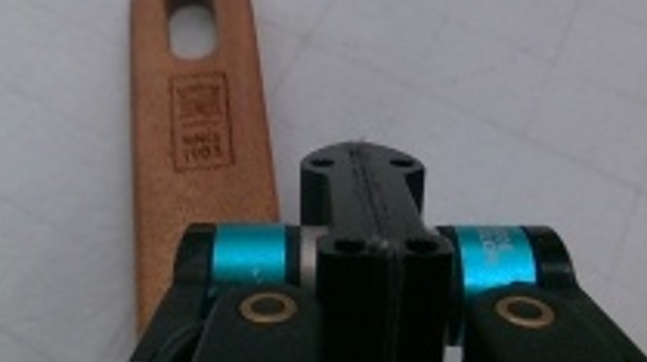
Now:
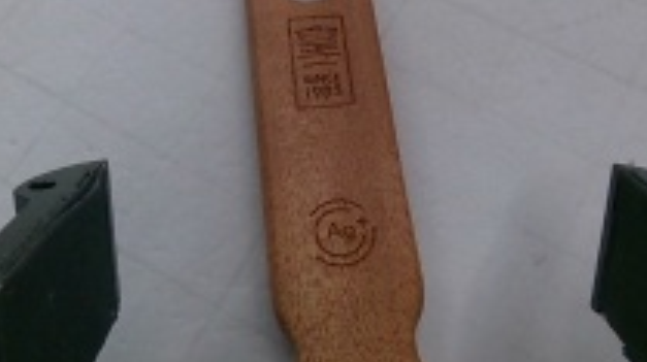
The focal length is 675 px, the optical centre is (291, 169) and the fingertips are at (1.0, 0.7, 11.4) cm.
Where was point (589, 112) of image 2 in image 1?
[481, 168]
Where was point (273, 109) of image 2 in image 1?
[150, 172]
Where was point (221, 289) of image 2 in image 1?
[92, 361]
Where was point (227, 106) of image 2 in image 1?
[110, 168]
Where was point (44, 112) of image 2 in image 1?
out of view
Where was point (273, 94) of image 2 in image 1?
[151, 155]
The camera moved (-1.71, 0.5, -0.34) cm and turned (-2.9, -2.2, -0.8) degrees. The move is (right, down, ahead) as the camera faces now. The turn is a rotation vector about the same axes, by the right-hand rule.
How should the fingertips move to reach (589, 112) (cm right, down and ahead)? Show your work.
In image 1: (481, 168)
Lens distortion: small
Corrected for the turn = (481, 168) rotated by (2.9, 2.2, 0.8) degrees = (510, 136)
Parallax in x = 510 - 589 = -79 px
Pixels from centre = 510 - 291 = 219 px
Depth = (focal length × move right - pixels from centre × move ahead) / parallax = (675 × (-1.71) - 219 × (-0.34)) / (-79) = (-1154.25 - (-74.46)) / (-79) = -1079.79 / (-79) = 13.7 cm
Right of the camera = (x - centre x) × depth / focal length = (589 - 291) × 13.7 / 675 = 6.0 cm
Down from the camera = (y - centre y) × depth / focal length = (112 - 169) × 13.7 / 675 = -1.2 cm
Offset = (right, down, depth) - fingertips = (6.0, -1.2, 13.7) - (1.0, 0.7, 11.4) = (5.0, -1.9, 2.3) cm
If I closed now, would that point be between the fingertips? no
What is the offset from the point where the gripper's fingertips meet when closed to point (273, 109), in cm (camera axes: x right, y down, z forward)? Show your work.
In image 1: (150, 172)
Lens distortion: small
Corrected for the turn = (150, 172) rotated by (2.9, 2.2, 0.8) degrees = (177, 136)
Parallax in x = 177 - 273 = -96 px
Pixels from centre = 177 - 291 = -114 px
Depth = (focal length × move right - pixels from centre × move ahead) / parallax = (675 × (-1.71) - (-114) × (-0.34)) / (-96) = (-1154.25 - 38.76) / (-96) = -1193.01 / (-96) = 12.4 cm
Right of the camera = (x - centre x) × depth / focal length = (273 - 291) × 12.4 / 675 = -0.3 cm
Down from the camera = (y - centre y) × depth / focal length = (109 - 169) × 12.4 / 675 = -1.1 cm
Offset = (right, down, depth) - fingertips = (-0.3, -1.1, 12.4) - (1.0, 0.7, 11.4) = (-1.3, -1.8, 1.0) cm
If I closed now, would that point be between the fingertips? no
